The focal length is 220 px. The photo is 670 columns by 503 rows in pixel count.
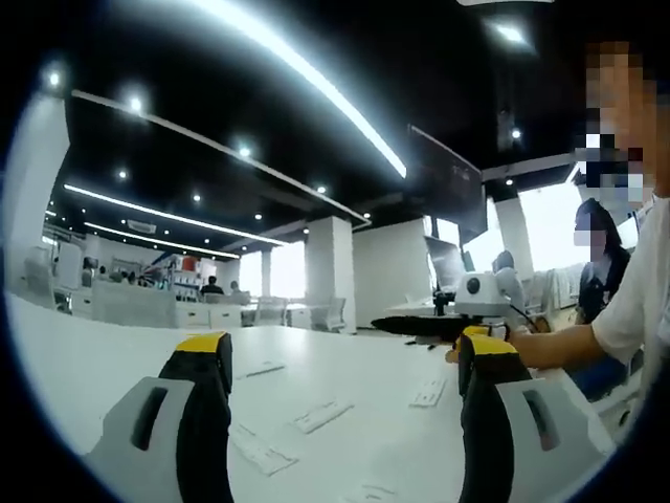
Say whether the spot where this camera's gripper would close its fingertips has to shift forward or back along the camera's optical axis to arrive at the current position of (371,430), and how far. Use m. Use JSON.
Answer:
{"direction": "forward", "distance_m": 0.073}

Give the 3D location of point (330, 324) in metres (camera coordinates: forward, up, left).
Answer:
(2.942, -1.068, 0.184)

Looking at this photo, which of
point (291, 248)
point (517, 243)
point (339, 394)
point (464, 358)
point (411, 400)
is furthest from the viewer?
point (291, 248)

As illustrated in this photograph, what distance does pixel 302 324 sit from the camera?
8.970 feet

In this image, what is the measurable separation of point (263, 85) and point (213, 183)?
2191 millimetres

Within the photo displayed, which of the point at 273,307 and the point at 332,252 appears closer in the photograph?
the point at 273,307

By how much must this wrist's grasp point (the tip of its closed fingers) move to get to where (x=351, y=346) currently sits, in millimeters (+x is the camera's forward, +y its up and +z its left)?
(558, -277, -28)

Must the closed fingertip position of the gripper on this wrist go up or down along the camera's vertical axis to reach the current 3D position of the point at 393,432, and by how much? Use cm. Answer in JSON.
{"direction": "down", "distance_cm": 16.7}

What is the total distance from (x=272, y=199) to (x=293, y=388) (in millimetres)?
4132

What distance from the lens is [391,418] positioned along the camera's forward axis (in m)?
0.22

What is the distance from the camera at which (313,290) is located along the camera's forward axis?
4385 millimetres

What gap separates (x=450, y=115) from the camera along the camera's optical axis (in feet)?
7.63

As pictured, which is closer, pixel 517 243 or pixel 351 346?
pixel 351 346

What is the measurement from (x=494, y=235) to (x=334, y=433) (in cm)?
494.0

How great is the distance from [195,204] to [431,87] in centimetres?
468.1

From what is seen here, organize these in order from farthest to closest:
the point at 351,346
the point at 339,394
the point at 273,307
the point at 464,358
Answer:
the point at 273,307 > the point at 351,346 > the point at 339,394 > the point at 464,358

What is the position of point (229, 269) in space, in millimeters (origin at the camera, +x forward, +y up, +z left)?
(5711, -648, 3237)

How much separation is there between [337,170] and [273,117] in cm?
139.8

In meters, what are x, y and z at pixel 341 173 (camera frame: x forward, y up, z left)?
(3.512, 1.207, 0.029)

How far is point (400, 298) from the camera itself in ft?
15.24

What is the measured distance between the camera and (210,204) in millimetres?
3971

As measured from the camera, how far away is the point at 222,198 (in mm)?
3806

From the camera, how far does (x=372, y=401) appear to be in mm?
278

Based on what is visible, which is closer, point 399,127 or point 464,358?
point 464,358

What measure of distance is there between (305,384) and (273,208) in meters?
4.37

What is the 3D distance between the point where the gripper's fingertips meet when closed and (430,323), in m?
0.19

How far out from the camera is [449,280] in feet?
2.80
